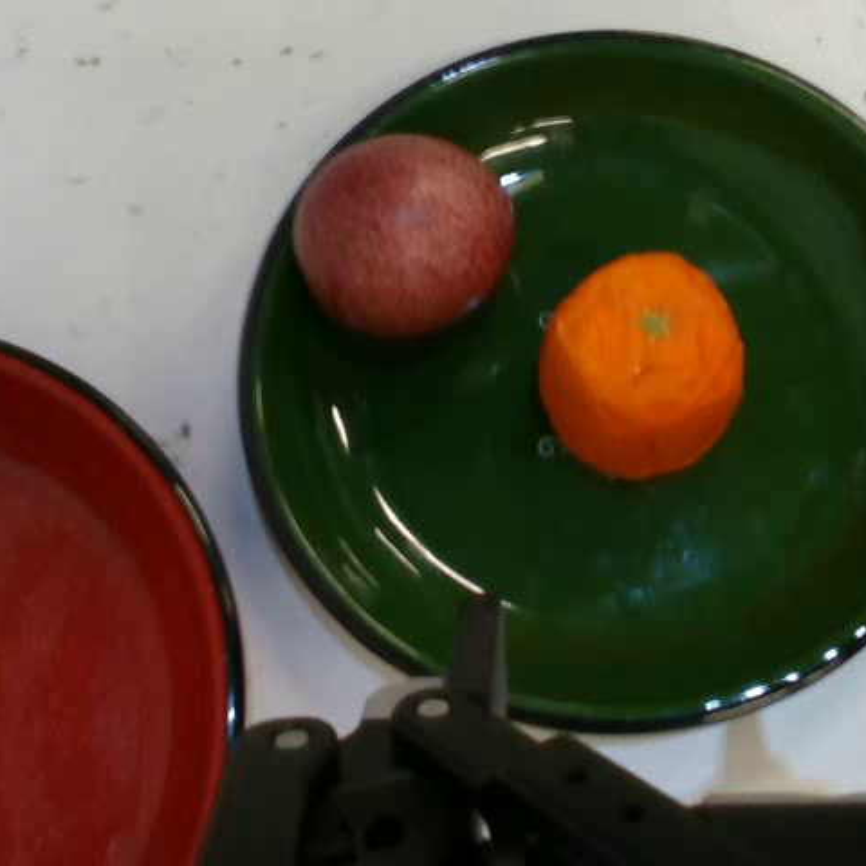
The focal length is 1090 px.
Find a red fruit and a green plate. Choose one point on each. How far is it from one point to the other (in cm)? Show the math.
Red fruit: at (403, 233), depth: about 31.7 cm
Green plate: at (830, 215), depth: about 37.3 cm
Gap in the image plane: about 13.9 cm
Depth gap = 37.3 - 31.7 = 5.6 cm
Distance = sqrt(gap in the image plane^2 + depth gap^2) = sqrt(13.9^2 + 5.6^2) = 15.0 cm
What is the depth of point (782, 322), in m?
0.368
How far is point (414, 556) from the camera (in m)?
0.344
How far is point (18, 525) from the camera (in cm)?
34.8
